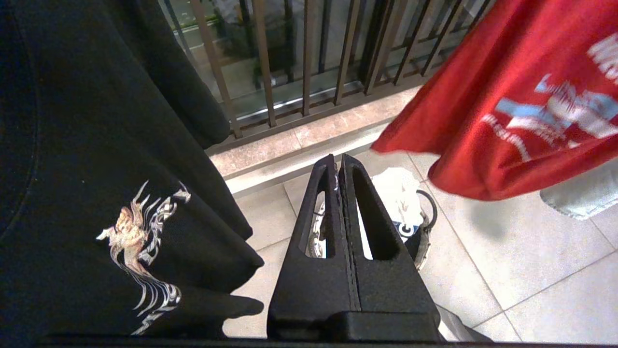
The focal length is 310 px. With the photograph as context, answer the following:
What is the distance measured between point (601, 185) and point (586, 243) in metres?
0.73

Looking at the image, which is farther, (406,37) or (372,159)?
(372,159)

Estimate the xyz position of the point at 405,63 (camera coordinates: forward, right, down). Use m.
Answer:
(1.126, 0.340, -0.408)

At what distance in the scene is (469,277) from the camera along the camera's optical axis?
1.25m

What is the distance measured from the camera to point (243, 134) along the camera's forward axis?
1109 millimetres

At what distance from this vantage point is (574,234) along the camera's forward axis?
1345 millimetres

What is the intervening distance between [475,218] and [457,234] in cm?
11.3

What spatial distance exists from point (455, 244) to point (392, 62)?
0.78 meters

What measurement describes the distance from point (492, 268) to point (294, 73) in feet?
3.60

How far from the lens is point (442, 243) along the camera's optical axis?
1287mm

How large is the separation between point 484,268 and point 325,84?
97.6 centimetres

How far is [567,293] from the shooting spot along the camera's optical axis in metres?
1.26

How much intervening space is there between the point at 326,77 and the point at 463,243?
87.4 cm

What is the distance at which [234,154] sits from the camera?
111.1 cm

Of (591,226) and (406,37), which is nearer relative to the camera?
(406,37)

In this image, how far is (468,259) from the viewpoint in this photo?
127.4 centimetres

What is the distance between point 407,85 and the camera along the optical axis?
3.951 ft

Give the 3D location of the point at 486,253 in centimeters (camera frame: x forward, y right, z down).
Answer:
(128.7, 72.7, 32.2)

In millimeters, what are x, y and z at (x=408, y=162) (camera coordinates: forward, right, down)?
(1426, 446, -65)

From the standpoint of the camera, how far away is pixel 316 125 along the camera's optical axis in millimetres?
1171

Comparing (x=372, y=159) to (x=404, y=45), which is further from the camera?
(x=372, y=159)
